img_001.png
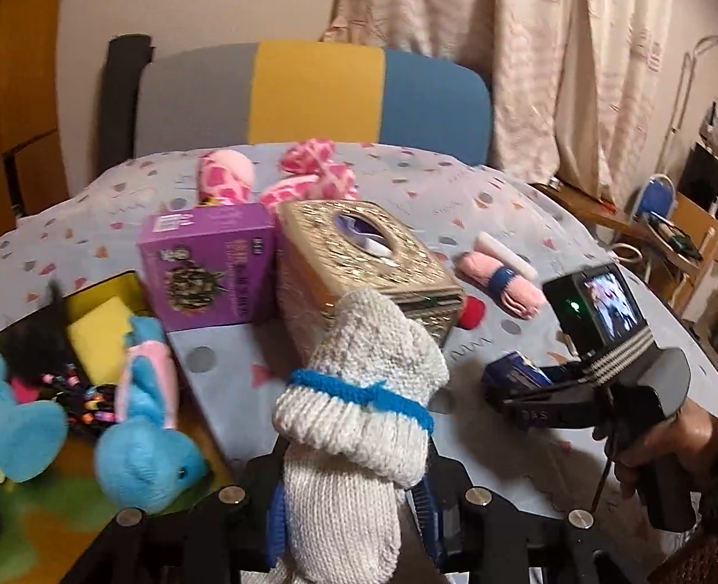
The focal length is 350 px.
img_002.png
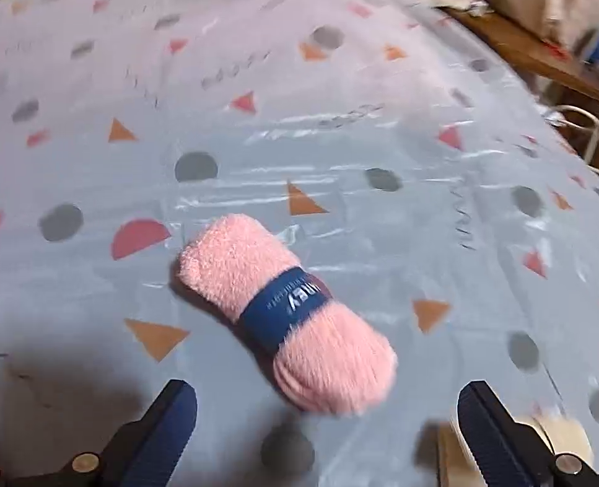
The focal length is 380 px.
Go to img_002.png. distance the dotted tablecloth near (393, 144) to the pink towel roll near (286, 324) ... 7.9 inches.
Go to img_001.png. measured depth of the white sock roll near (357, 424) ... 3.1 inches.
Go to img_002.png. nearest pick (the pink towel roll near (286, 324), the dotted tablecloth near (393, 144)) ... The pink towel roll.
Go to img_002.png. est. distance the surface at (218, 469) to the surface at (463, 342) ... 6.5 inches.
